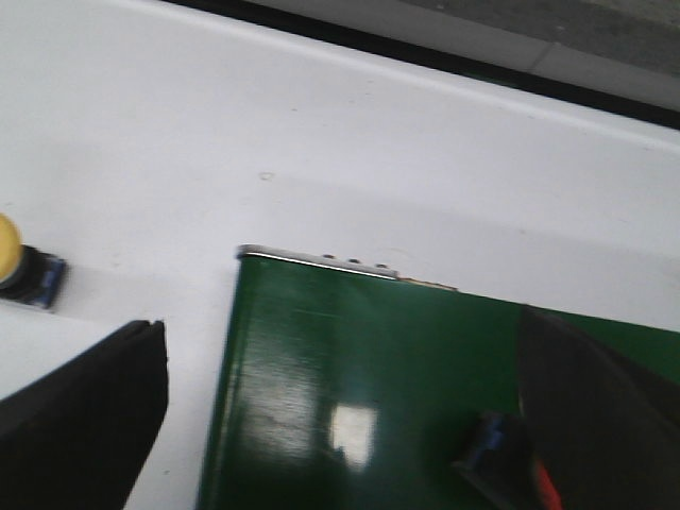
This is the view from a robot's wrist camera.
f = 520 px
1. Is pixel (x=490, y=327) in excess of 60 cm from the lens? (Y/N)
N
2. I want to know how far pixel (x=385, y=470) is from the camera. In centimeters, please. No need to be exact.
It's 23 cm away.
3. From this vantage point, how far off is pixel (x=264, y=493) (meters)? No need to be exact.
It's roughly 0.22 m from the lens.
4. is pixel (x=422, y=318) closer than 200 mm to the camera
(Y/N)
N
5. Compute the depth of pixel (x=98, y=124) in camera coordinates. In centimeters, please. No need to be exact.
Around 33 cm.
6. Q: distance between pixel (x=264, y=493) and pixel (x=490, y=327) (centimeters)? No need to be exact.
Looks like 13 cm.
